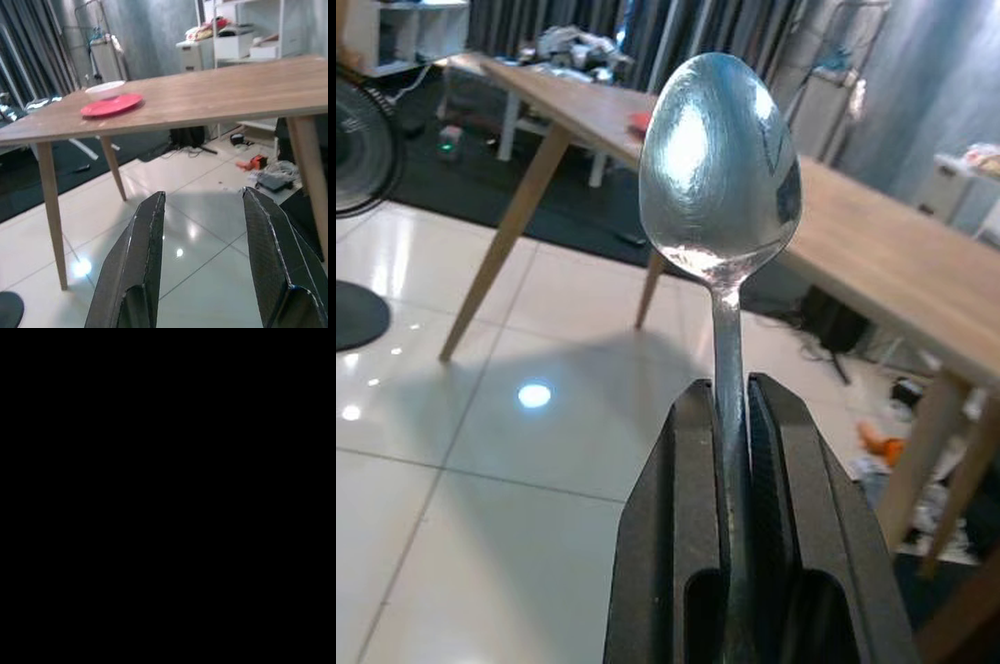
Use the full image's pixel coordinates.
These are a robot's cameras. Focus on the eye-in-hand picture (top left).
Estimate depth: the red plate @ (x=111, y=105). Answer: Roughly 88.3cm from the viewpoint.
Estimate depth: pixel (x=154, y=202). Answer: Roughly 10.5cm from the viewpoint.
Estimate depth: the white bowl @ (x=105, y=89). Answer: Roughly 101.9cm from the viewpoint.
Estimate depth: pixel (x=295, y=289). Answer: Roughly 6.4cm from the viewpoint.
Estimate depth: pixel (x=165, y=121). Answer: Roughly 67.0cm from the viewpoint.
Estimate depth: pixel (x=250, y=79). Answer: Roughly 85.6cm from the viewpoint.
